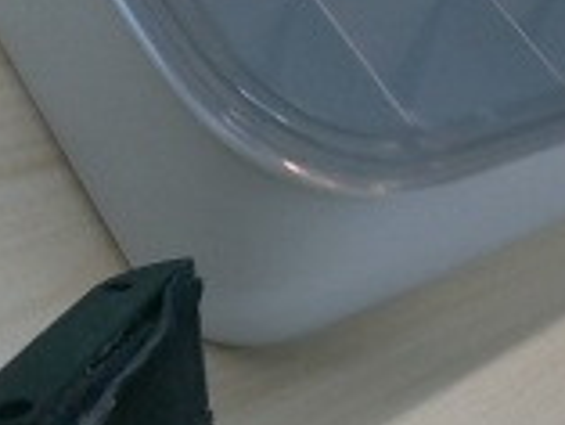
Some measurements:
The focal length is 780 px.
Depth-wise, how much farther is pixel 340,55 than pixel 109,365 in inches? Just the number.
3.3

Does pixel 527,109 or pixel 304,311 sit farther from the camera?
pixel 304,311

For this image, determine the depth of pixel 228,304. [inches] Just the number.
7.3

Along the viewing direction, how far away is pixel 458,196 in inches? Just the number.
7.0

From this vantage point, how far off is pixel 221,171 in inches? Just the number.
6.1

